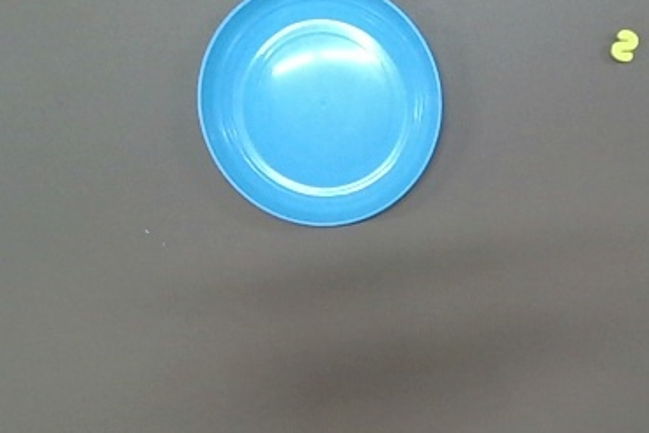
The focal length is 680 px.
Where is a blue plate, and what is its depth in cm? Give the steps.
Pixel: (320, 97)
Opposite edges: (199, 101), (441, 101)
Size in the image = 441 − 199 = 242 px
Real size ≈ 19.7 cm
Distance from the camera = focal length × real size / size in the image = 680 × 19.7 / 242 = 55.4 cm
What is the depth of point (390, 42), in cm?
55.4
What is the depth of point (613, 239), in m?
0.61
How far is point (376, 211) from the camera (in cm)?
57.6
